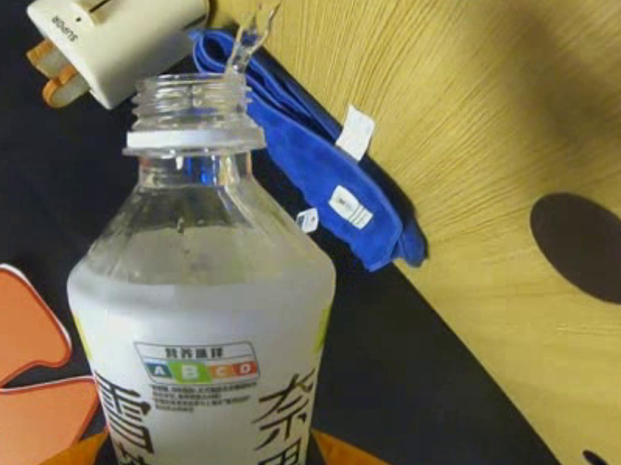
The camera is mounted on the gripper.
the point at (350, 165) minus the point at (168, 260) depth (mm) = 410
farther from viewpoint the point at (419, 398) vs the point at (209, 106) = point at (419, 398)
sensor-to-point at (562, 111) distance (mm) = 269
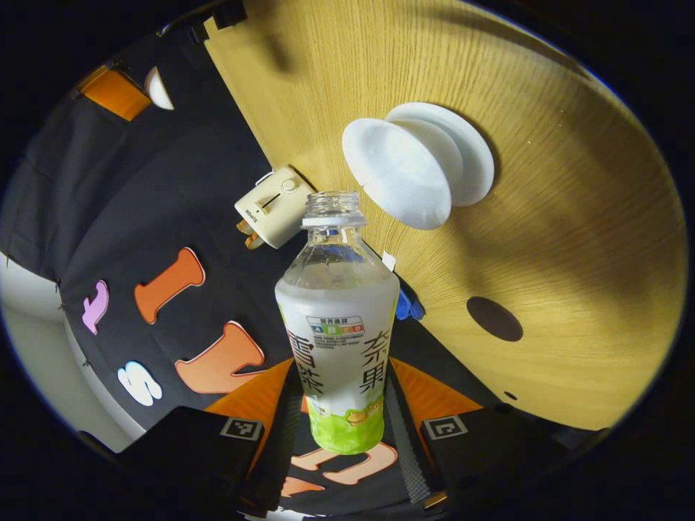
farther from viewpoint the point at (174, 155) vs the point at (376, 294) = point at (174, 155)
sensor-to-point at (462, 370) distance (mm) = 566
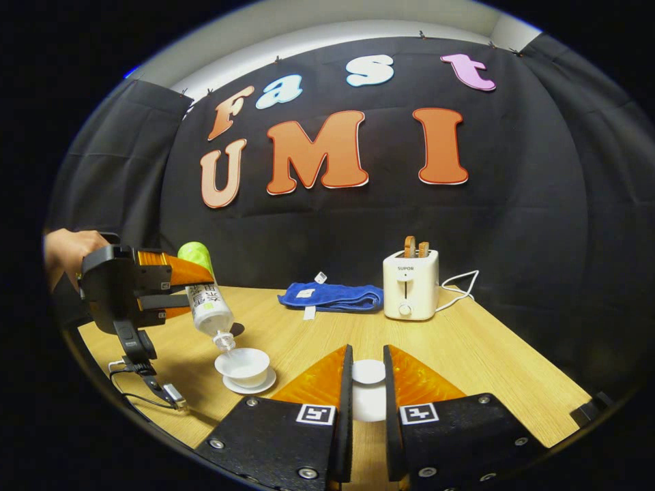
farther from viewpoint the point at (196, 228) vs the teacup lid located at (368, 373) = point at (196, 228)
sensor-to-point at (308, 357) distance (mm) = 343
